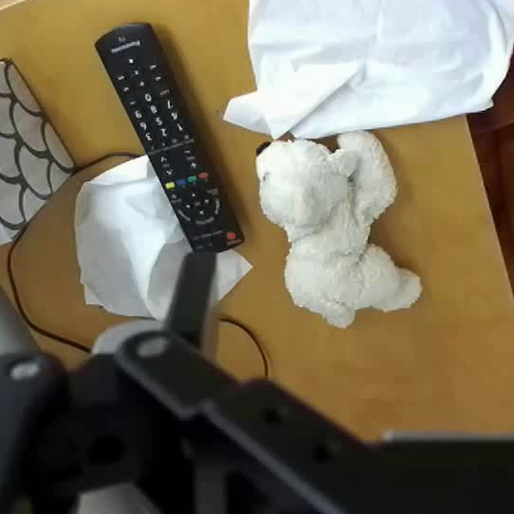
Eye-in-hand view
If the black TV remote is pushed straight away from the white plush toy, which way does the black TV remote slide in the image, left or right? left
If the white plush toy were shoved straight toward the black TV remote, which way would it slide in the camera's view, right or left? left
